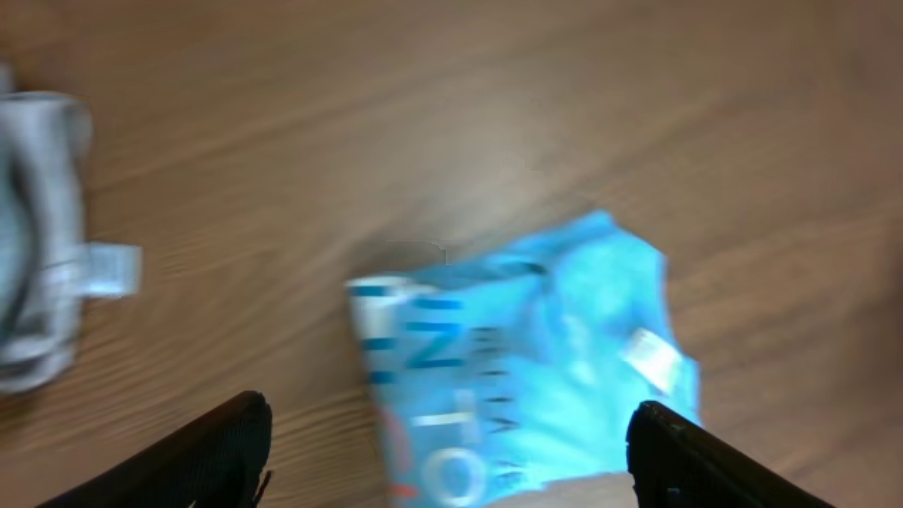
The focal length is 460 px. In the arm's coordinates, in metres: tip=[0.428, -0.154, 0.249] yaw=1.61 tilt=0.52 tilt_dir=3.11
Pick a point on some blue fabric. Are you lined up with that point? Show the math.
Blue fabric: at (510, 390)
Where the gripper would land: (438, 326)
Offset right in the picture ≈ 0.046 m
Offset up in the picture ≈ -0.039 m
Picture right, in the arm's axes = (cos(yaw), sin(yaw)) = (cos(1.61), sin(1.61)) = (-0.039, 0.999)
Picture up, in the arm's axes = (-sin(yaw), cos(yaw)) = (-0.999, -0.039)
Move = offset right · picture right + offset up · picture up = 0.046 · (-0.039, 0.999) + (-0.039) · (-0.999, -0.039) = (0.037, 0.047) m
Target = tip + move = (0.428, -0.154) + (0.037, 0.047) = (0.465, -0.107) m
Length of the move = √(0.037² + 0.047²) = 0.060 m
Lined up (within 0.02 m)? 0.060 ≥ 0.02, so no
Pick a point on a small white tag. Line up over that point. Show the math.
Small white tag: at (114, 260)
Where the gripper would land: (438, 326)
Offset right in the picture ≈ -0.242 m
Offset up in the picture ≈ 0.042 m
Picture right, in the arm's axes = (cos(yaw), sin(yaw)) = (cos(1.61), sin(1.61)) = (-0.039, 0.999)
Picture up, in the arm's axes = (-sin(yaw), cos(yaw)) = (-0.999, -0.039)
Move = offset right · picture right + offset up · picture up = -0.242 · (-0.039, 0.999) + 0.042 · (-0.999, -0.039) = (-0.033, -0.243) m
Target = tip + move = (0.428, -0.154) + (-0.033, -0.243) = (0.395, -0.397) m
Length of the move = √((-0.033)² + (-0.243)²) = 0.245 m
Already lined up (within 0.02 m)? 0.245 ≥ 0.02, so no
